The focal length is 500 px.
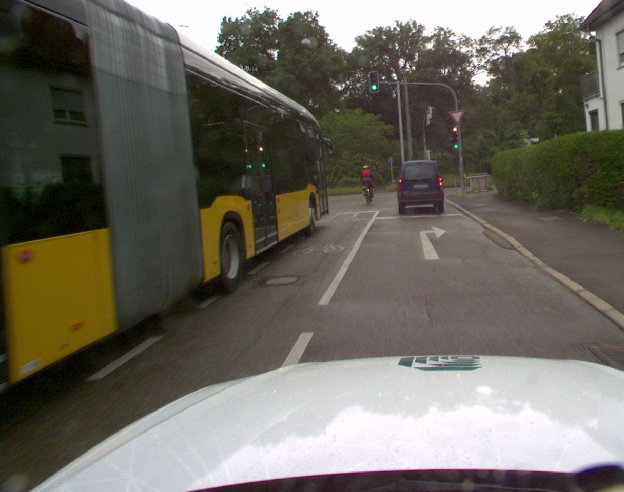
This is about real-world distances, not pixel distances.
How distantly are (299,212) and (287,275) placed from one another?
3773 millimetres

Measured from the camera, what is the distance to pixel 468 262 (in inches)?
307

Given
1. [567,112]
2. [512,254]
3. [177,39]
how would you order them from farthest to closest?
[567,112] → [512,254] → [177,39]

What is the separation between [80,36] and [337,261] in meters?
5.15

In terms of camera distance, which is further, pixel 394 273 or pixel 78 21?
pixel 394 273

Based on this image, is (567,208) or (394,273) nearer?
(394,273)

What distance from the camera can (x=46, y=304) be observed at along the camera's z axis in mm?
4087

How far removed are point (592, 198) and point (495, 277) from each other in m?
6.39

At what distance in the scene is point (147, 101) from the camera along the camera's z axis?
17.5 ft

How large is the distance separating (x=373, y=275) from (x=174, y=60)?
395 centimetres

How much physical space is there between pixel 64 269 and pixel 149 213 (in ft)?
4.13

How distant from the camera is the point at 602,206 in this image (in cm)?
1105

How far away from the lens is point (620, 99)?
1725cm

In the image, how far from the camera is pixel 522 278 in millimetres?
6622

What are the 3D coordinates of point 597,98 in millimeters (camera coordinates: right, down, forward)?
(12512, -6276, 19135)

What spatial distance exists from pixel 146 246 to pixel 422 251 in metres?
5.16

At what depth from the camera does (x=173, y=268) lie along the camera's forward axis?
575 centimetres

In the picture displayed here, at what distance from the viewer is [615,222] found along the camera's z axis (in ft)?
30.7

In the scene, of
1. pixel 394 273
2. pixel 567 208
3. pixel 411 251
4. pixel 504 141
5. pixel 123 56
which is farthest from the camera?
pixel 504 141

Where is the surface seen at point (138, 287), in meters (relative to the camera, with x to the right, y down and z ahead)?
(-1.49, 0.33, 5.17)

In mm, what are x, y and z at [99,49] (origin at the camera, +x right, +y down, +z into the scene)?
(-1784, -1707, 4691)

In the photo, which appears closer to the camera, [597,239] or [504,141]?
[597,239]

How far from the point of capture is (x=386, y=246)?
10016 mm
